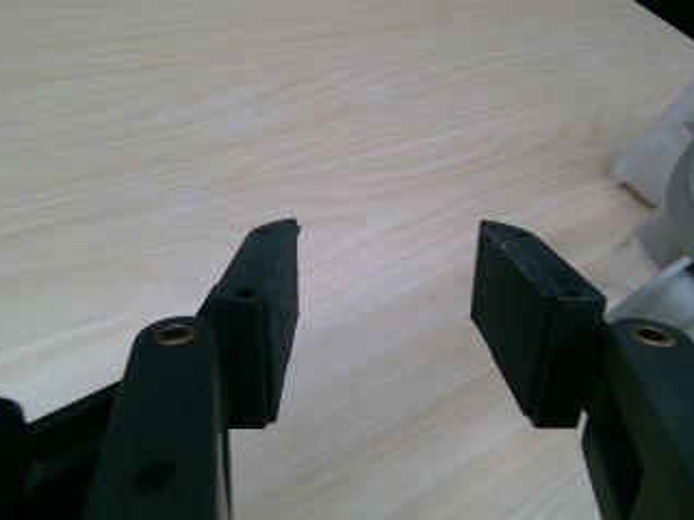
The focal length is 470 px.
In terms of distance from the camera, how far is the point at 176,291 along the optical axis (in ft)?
0.712

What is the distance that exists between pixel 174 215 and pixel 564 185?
0.818 ft

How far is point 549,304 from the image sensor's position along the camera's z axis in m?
0.079

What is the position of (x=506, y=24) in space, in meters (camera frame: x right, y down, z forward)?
(0.153, -0.226, 0.447)

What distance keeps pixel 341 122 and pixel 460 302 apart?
14.6 cm

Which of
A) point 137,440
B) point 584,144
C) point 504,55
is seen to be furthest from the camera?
point 504,55

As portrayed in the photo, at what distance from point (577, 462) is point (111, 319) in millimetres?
212

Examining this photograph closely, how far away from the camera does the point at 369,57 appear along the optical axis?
0.366 meters

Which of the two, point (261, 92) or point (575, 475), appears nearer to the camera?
point (575, 475)

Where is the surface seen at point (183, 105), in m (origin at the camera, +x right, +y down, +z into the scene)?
(-0.101, -0.096, 0.293)

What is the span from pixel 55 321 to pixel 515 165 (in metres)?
0.281

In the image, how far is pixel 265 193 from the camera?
0.860ft

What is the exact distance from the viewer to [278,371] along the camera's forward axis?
88 mm

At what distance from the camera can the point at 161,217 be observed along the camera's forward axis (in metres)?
0.240

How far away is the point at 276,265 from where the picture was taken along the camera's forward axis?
0.302 ft

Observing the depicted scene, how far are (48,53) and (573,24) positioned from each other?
474mm

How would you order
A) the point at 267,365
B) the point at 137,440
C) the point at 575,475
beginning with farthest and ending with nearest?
the point at 575,475, the point at 267,365, the point at 137,440

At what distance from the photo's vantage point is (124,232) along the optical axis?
0.755 feet

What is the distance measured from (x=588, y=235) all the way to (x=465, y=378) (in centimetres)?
14.2

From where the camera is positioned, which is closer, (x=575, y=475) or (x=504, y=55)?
(x=575, y=475)

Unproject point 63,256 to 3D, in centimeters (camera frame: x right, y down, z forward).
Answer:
(-12.9, -0.1, 21.7)

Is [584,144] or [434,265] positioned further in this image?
[584,144]

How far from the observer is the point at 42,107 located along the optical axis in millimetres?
270
